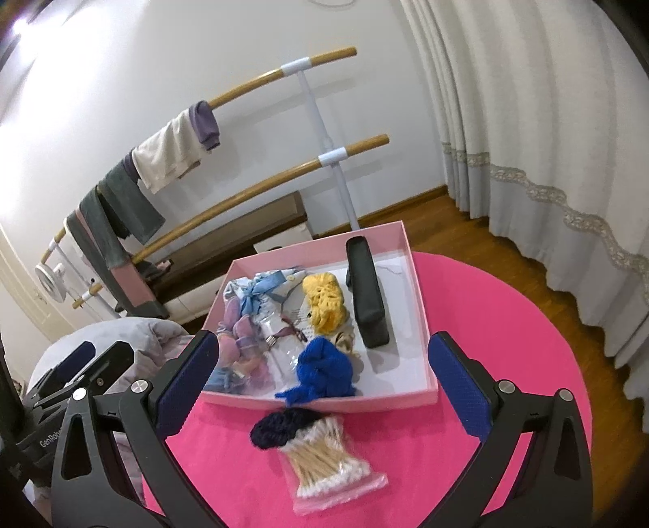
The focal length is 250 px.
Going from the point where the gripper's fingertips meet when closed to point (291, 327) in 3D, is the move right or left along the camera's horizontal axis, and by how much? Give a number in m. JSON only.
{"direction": "left", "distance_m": 0.035}

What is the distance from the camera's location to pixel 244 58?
966 mm

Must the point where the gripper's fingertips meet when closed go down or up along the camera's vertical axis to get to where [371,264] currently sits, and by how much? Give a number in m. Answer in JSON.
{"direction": "up", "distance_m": 0.033}

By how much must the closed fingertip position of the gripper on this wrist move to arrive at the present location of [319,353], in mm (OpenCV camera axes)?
(-3, 42, 75)

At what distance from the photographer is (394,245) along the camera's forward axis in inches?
14.36

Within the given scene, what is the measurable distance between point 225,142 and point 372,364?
141.2cm

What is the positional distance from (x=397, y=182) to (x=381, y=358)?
5.227ft

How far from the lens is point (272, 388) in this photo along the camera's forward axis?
0.867 ft

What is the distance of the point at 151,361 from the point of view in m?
0.516

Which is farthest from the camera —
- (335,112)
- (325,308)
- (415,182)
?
(415,182)

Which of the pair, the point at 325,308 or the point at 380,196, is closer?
the point at 325,308

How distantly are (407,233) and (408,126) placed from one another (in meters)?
0.707

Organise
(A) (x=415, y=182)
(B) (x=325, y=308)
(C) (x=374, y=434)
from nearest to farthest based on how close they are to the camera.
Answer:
(C) (x=374, y=434) < (B) (x=325, y=308) < (A) (x=415, y=182)

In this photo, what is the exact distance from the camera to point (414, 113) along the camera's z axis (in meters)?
1.330

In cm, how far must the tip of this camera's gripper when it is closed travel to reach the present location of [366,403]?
11.0

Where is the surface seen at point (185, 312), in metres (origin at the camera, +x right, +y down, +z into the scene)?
(-0.868, 0.324, 1.415)

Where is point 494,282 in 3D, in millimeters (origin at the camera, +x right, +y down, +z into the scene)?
(218, 26, 262)

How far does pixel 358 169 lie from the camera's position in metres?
1.527

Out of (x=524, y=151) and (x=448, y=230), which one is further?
(x=448, y=230)

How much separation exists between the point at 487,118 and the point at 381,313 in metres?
1.167

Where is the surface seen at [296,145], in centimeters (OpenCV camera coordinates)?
(-14.7, -68.0, 135.2)

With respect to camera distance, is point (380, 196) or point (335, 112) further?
point (380, 196)

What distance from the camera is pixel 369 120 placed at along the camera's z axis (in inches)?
52.39

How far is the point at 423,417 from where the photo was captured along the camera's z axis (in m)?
0.187

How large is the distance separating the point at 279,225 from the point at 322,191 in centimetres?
45.8

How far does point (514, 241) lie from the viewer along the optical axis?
1056 mm

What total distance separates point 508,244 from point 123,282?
229.5 cm
